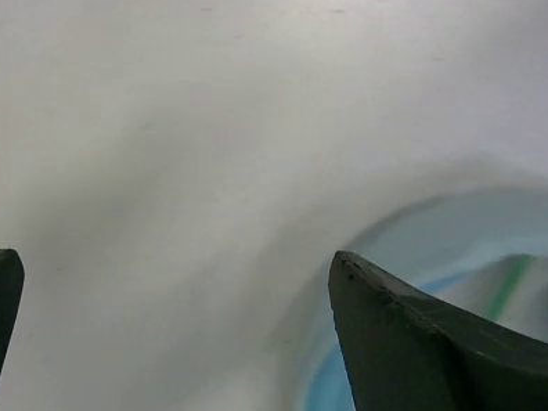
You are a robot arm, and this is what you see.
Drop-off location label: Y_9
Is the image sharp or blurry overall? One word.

Blurry

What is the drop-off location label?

The drop-off location label is Y_9.

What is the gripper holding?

The gripper doesn't appear to be holding anything between its fingers.

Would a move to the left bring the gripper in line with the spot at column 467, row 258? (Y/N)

N

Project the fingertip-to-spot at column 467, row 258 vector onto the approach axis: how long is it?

Around 44 mm forward.

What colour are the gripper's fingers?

The gripper's fingers are black.

